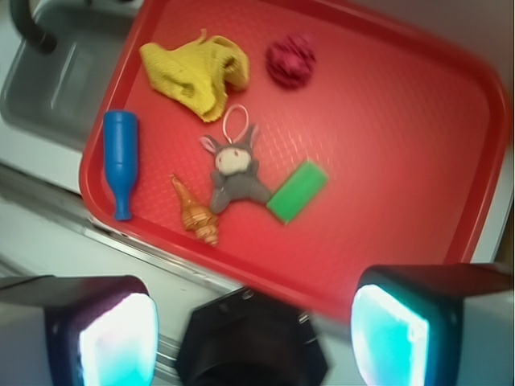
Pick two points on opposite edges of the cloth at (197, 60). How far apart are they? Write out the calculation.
True span: about 7.6 cm
Edge pixels: (172, 99), (214, 35)
Apparent span = sqrt((214 - 172)^2 + (99 - 35)^2) = 77 px
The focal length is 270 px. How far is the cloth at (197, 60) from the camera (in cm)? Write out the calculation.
Distance from the camera = focal length * true span / apparent span = 270 * 7.6 / 77 = 26.6 cm
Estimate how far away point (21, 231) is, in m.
0.304
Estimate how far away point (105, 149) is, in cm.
26.0
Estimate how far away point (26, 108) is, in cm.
30.2
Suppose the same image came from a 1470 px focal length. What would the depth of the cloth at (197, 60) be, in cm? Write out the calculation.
Distance from the camera = focal length * true span / apparent span = 1470 * 7.6 / 77 = 145.1 cm
